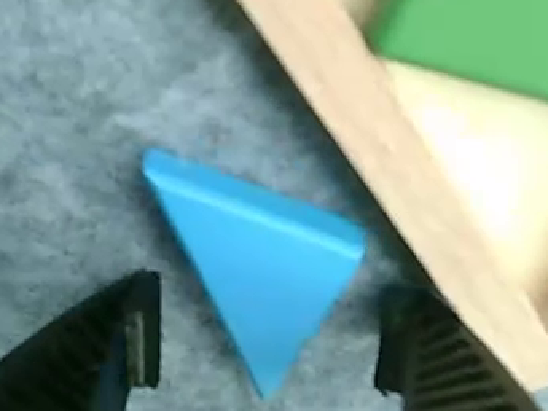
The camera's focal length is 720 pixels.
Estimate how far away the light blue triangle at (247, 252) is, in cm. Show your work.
True span ≈ 2.1 cm
Edge pixels: (199, 278), (326, 211)
Apparent span = √((326 - 199)² + (278 - 211)²) = 144 px
Distance from the camera = focal length · true span / apparent span = 720 · 2.1 / 144 = 10.5 cm
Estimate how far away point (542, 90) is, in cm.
8.7
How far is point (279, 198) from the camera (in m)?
0.105
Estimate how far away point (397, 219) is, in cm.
9.7
